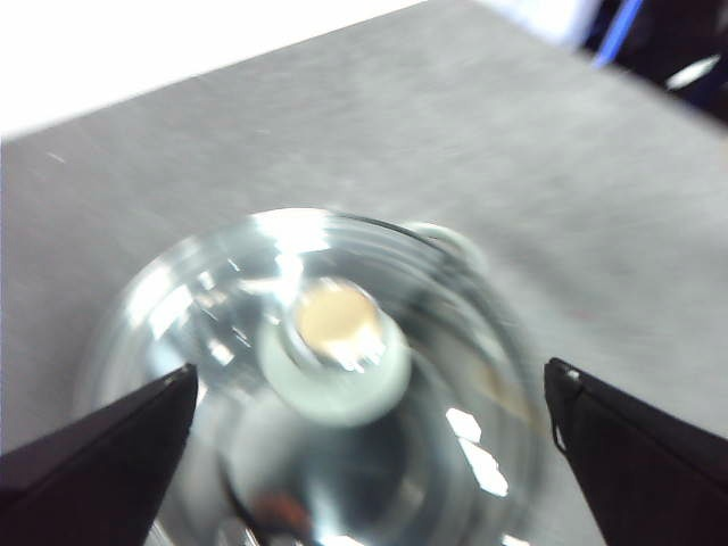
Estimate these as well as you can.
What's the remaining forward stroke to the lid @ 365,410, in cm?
9.4
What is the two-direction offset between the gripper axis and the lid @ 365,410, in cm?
0.3 to the left, then 7.6 down
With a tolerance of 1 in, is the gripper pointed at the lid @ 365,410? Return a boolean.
False
